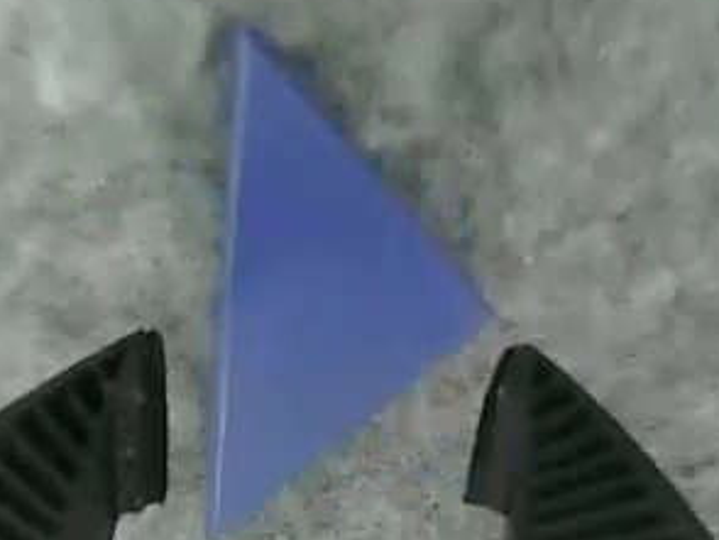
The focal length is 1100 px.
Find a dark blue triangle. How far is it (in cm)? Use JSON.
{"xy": [311, 274], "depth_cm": 14.1}
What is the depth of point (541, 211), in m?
0.145
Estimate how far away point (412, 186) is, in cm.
14.4
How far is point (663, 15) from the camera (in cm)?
13.9
